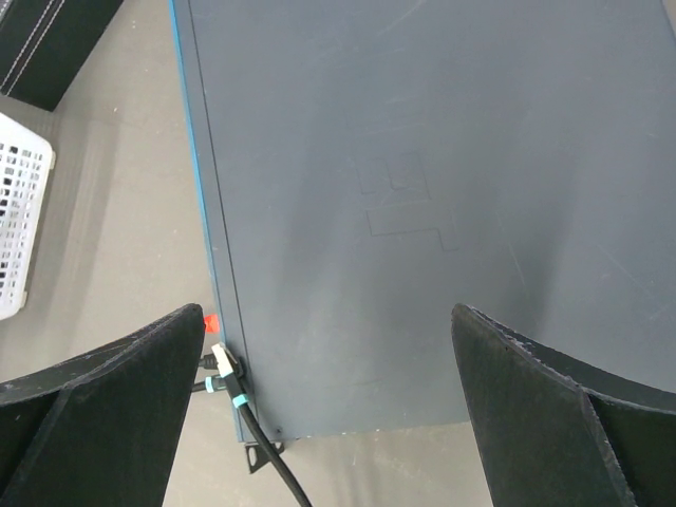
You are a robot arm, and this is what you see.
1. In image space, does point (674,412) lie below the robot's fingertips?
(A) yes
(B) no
A
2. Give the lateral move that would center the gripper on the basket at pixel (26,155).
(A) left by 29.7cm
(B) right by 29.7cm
A
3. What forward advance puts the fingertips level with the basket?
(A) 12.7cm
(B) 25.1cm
B
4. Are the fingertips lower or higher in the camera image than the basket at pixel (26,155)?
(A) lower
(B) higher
A
